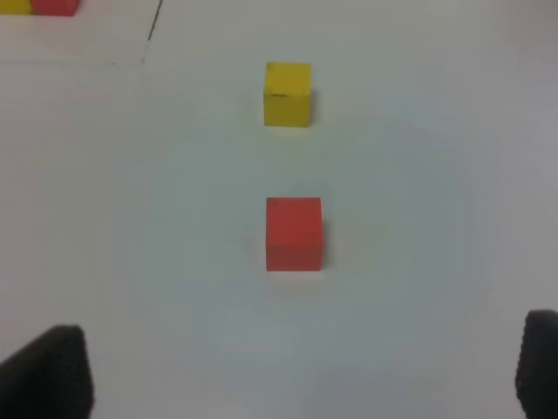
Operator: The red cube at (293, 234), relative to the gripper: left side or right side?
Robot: Right.
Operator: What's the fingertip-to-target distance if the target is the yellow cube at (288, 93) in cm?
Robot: Approx. 35.2 cm.
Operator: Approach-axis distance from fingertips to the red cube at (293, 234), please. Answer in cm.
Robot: Approx. 23.2 cm.
